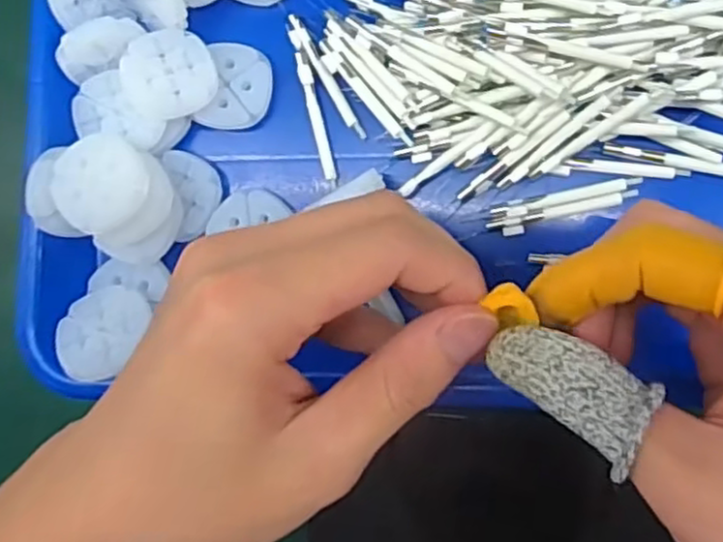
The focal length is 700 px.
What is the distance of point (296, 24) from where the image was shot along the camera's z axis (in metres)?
0.280

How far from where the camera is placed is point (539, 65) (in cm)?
24.7

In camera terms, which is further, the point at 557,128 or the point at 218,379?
the point at 557,128

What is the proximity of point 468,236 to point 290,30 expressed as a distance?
0.111m

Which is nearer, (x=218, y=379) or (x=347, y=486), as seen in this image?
(x=218, y=379)

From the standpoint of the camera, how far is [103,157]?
10.54 inches

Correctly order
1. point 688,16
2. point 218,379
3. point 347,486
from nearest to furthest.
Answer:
point 218,379, point 347,486, point 688,16

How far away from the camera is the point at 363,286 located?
0.180 m

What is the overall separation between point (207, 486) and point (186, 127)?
153 millimetres

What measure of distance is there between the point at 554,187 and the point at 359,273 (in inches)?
4.75

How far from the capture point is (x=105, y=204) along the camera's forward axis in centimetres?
26.6

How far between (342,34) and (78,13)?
0.345ft

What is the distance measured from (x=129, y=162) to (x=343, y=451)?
14.0 centimetres

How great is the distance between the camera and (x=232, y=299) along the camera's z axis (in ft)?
0.563

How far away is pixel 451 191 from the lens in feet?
0.888

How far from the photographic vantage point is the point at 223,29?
280mm

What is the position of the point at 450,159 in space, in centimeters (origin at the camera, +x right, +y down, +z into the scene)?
(3.5, -4.4, 26.5)

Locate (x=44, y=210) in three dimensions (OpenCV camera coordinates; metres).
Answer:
(-0.118, -0.024, 0.274)

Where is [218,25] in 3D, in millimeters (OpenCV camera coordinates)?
(-58, -101, 281)

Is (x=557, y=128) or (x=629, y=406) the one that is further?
(x=557, y=128)

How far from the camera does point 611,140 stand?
25.7 centimetres

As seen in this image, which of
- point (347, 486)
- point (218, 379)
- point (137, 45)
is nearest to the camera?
point (218, 379)

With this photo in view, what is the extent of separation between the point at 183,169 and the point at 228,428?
13.9cm
